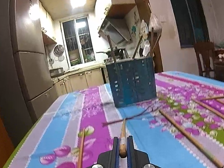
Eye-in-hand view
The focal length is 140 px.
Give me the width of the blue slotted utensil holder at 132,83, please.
5.6 inches
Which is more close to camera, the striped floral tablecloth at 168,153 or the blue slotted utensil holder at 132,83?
the striped floral tablecloth
